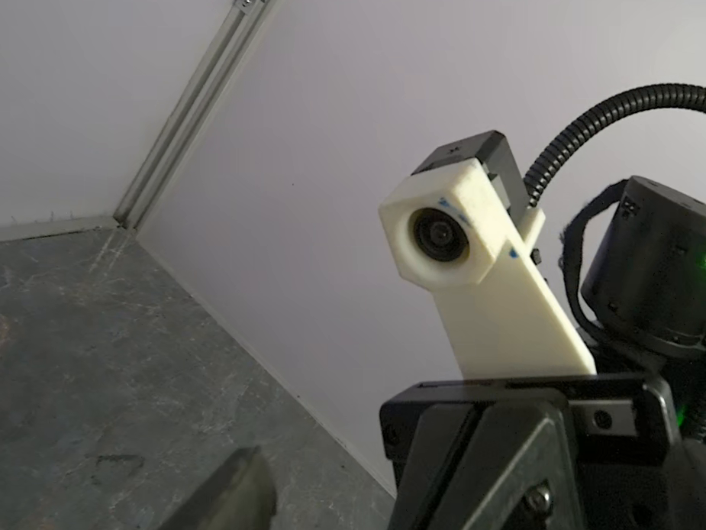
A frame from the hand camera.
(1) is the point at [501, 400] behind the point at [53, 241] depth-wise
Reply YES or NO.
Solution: NO
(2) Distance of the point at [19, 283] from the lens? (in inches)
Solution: 26.0 inches
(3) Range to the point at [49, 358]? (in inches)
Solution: 24.0 inches
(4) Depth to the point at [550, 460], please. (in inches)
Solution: 5.5 inches
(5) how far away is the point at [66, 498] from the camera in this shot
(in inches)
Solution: 20.4 inches
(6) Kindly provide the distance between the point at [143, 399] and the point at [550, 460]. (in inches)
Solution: 22.2 inches
